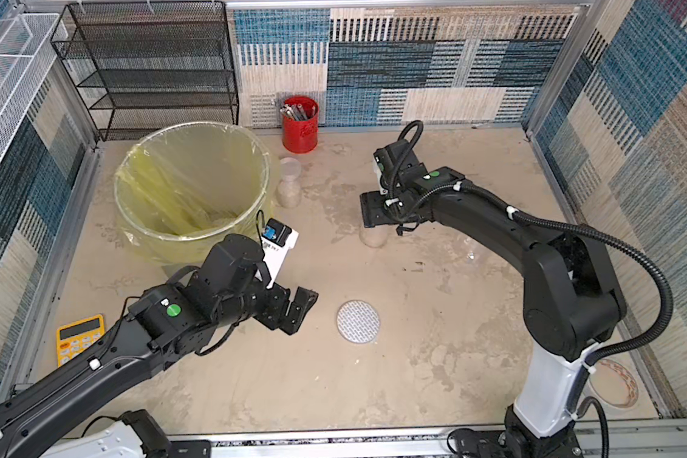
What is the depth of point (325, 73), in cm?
114.3
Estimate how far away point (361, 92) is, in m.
1.192
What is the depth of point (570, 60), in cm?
109.0
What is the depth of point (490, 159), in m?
1.154
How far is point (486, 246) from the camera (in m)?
0.609
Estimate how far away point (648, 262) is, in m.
0.452
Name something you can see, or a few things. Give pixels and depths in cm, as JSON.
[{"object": "patterned white jar lid", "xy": [358, 321], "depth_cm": 89.3}, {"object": "small plastic jar with rice", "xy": [288, 192], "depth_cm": 104.2}, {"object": "red cup with utensils", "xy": [299, 113], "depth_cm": 105.8}]
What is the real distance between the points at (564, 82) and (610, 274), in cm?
76.0
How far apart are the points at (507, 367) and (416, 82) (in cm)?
67.6
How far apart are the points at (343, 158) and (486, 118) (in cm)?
42.4
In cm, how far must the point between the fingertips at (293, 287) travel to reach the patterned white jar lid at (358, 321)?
20.9
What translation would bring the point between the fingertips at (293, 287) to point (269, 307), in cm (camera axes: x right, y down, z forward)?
-3.4, 0.5, -9.8
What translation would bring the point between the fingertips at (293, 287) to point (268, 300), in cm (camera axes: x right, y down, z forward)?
-3.5, -0.5, -9.9
